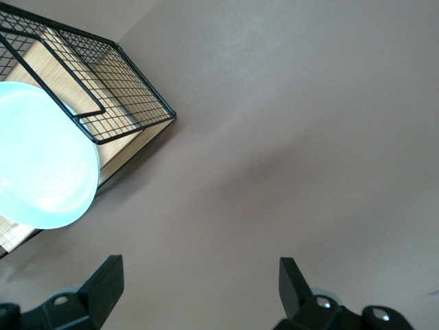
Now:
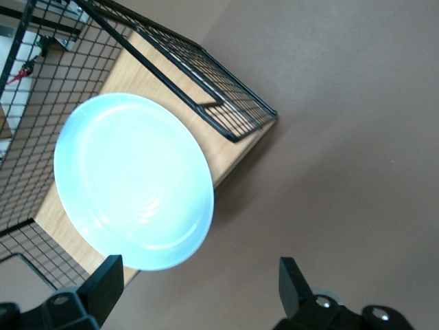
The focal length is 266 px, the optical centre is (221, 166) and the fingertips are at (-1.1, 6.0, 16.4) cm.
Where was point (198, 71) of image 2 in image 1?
[96, 78]
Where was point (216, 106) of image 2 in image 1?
[97, 114]
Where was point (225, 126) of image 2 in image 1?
[94, 132]
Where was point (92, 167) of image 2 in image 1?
out of view
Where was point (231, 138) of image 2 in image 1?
[95, 141]
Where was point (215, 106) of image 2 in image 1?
[95, 114]
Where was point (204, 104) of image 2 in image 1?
[82, 114]
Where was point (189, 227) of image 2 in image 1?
[81, 196]
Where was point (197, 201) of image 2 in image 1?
[87, 179]
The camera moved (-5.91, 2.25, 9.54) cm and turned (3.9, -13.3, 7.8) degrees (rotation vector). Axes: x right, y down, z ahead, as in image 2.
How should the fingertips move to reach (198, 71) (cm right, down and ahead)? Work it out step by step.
Same point in image 1: (96, 78)
Lens distortion: small
Without the rotation = (96, 78) rotated by (-3.9, 13.3, -7.8) degrees = (158, 116)
Disparity in y = 116 − 71 = 45 px
Pixels from centre = 116 − 166 = -50 px
Depth = (focal length × move down − pixels from centre × move ahead) ÷ disparity = (266 × 2.25 − (-50) × 9.54) ÷ 45 = (598.5 − (-477)) ÷ 45 = 1075.5 ÷ 45 = 23.9 cm
Right of the camera = (x − centre x) × depth ÷ focal length = (198 − 221) × 23.9 ÷ 266 = -2.1 cm
Down from the camera = (y − centre y) × depth ÷ focal length = (71 − 166) × 23.9 ÷ 266 = -8.5 cm
Offset = (right, down, depth) − fingertips = (-2.1, -8.5, 23.9) − (-1.1, 6.0, 16.4) = (-1.0, -14.5, 7.5) cm
Between the fingers? no
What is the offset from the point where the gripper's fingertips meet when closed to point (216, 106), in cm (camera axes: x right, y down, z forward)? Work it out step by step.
Same point in image 1: (97, 114)
Lens distortion: small
Without the rotation = (97, 114) rotated by (-3.9, 13.3, -7.8) degrees = (162, 148)
Disparity in x = 162 − 216 = -54 px
Pixels from centre = 162 − 221 = -59 px
Depth = (focal length × move right − pixels from centre × move ahead) ÷ disparity = (266 × (-5.91) − (-59) × 9.54) ÷ (-54) = (-1572.06 − (-562.86)) ÷ (-54) = -1009.2 ÷ (-54) = 18.7 cm
Right of the camera = (x − centre x) × depth ÷ focal length = (216 − 221) × 18.7 ÷ 266 = -0.4 cm
Down from the camera = (y − centre y) × depth ÷ focal length = (106 − 166) × 18.7 ÷ 266 = -4.2 cm
Offset = (right, down, depth) − fingertips = (-0.4, -4.2, 18.7) − (-1.1, 6.0, 16.4) = (0.7, -10.2, 2.3) cm
Between the fingers? no
